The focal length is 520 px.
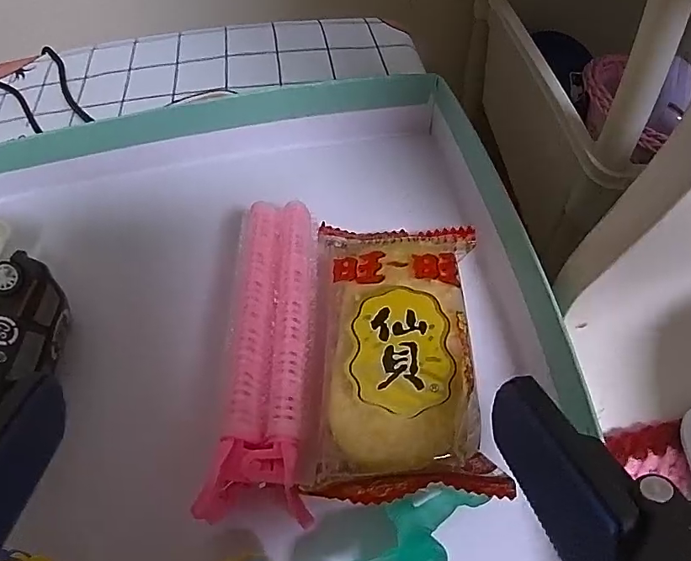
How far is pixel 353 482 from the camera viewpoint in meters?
0.126

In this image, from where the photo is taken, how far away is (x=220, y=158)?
0.223 m

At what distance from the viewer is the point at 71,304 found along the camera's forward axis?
0.602 ft

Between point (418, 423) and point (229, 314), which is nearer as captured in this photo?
point (418, 423)

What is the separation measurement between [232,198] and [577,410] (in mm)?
157

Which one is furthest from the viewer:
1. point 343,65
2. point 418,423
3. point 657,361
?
point 343,65

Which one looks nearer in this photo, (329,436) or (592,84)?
(329,436)

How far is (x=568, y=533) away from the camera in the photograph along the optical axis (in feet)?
0.250

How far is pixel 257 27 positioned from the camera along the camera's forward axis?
0.292m

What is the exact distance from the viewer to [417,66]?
277 millimetres

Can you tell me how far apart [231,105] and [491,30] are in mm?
238

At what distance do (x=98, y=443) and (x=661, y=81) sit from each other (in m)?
0.253

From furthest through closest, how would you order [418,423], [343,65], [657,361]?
[343,65], [657,361], [418,423]

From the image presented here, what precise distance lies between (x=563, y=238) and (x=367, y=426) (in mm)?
186

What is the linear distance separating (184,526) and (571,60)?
1.231 feet

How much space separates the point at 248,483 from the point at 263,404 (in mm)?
24

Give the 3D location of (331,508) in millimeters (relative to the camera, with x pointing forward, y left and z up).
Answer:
(152, 3, -72)

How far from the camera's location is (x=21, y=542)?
13.5cm

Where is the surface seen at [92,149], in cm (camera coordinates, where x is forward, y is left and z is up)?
(20.9, 11.5, 5.8)

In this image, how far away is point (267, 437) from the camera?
14.1 centimetres

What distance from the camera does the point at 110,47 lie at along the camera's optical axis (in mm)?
284

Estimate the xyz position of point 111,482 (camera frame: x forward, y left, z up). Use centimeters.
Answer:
(15.1, 7.5, -7.0)
